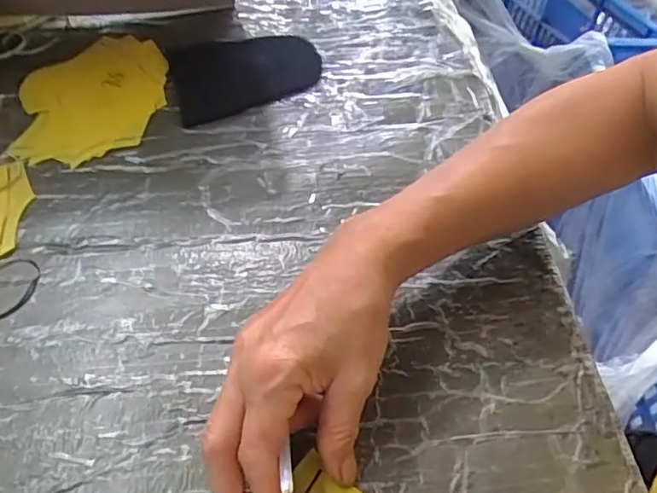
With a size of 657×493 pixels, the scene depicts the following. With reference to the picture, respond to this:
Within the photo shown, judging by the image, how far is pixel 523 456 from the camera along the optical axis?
0.297m

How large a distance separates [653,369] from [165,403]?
43.1cm

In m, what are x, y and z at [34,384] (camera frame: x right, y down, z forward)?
(-0.167, 0.078, 0.323)

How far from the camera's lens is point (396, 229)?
29.0 centimetres

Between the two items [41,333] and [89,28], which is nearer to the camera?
[41,333]

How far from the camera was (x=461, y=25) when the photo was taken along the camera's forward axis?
50.9cm

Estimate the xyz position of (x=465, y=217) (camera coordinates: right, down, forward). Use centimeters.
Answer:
(7.4, -1.6, 30.6)

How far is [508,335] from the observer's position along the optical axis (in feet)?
1.105

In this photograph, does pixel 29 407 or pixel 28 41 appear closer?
pixel 29 407

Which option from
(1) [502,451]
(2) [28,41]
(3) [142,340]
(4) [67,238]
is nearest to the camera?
(1) [502,451]

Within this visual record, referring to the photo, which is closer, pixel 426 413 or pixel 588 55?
pixel 426 413

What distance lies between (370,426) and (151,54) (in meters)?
0.363

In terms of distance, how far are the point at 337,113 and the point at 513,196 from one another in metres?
0.184

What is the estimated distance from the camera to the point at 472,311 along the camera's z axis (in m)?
0.348

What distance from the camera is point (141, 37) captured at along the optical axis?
1.658ft

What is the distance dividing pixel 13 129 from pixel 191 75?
14.4 centimetres

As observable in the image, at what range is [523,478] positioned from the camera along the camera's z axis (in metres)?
0.290

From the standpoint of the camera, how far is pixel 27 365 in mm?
329

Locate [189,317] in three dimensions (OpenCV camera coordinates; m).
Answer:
(-0.085, 0.044, 0.348)

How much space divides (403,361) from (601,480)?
116 mm

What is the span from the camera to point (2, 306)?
0.351m

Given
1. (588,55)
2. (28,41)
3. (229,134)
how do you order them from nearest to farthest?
1. (229,134)
2. (28,41)
3. (588,55)

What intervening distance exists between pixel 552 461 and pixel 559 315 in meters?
0.089
